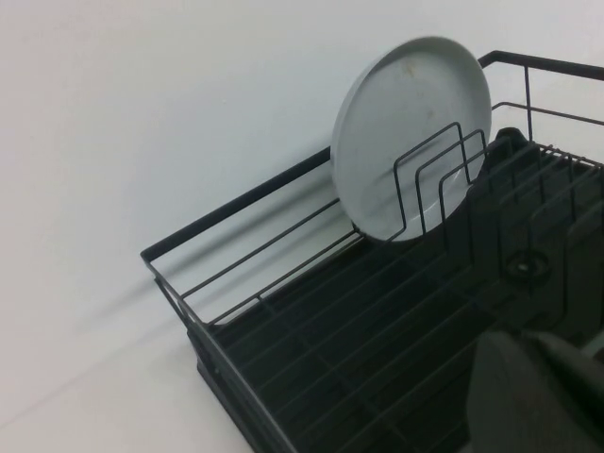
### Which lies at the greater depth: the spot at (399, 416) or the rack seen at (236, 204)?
The rack seen at (236, 204).

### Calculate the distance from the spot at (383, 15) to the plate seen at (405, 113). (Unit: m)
0.123 meters.

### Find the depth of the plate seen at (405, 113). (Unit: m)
0.521 meters.

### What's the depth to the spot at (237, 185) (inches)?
22.0 inches.

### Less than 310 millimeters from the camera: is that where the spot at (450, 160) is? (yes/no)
No.

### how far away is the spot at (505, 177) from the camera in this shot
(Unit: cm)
59.9 centimeters.

